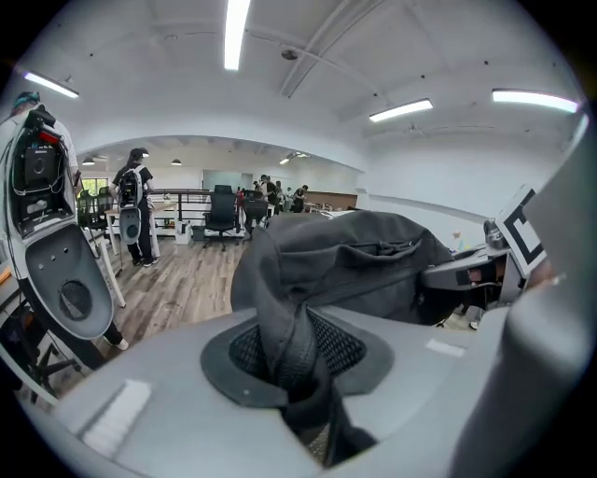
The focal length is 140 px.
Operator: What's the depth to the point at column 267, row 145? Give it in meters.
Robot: 2.77m
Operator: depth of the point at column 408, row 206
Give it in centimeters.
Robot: 303cm
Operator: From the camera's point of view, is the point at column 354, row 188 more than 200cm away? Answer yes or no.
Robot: yes
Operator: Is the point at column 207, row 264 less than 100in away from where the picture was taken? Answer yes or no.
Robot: yes
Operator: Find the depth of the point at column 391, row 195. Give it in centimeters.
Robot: 338cm
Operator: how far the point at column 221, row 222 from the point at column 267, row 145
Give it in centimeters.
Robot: 196cm
